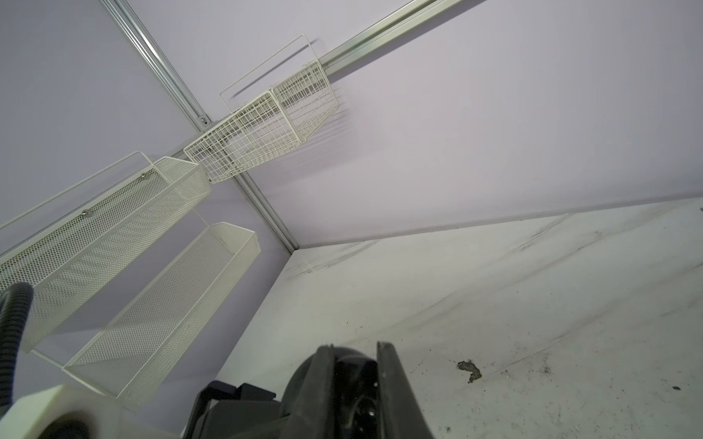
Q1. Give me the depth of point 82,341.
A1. 455 mm

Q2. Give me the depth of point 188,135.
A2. 645 mm

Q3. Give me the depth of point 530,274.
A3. 418 mm

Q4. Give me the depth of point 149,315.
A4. 522 mm

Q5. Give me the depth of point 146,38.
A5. 568 mm

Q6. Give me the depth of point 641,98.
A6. 356 mm

